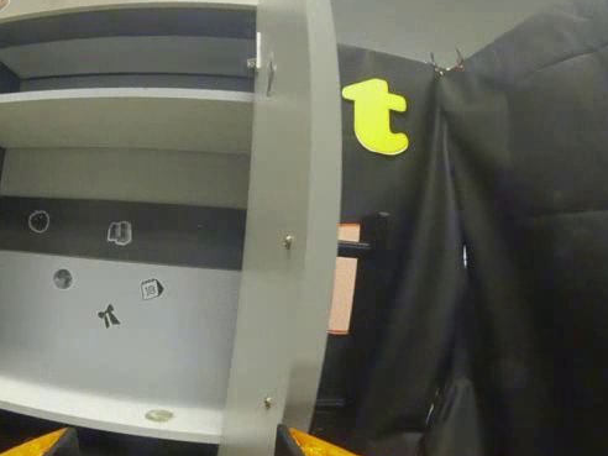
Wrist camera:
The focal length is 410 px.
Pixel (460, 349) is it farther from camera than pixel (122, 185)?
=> Yes.
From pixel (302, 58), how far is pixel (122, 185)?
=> Going straight from pixel (302, 58) to pixel (122, 185) covers 584 mm.
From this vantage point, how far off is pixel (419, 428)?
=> The distance from the camera to pixel (419, 428) is 1028 mm.
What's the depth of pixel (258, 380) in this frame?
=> Along the camera's viewing axis, pixel (258, 380) is 247 mm out.
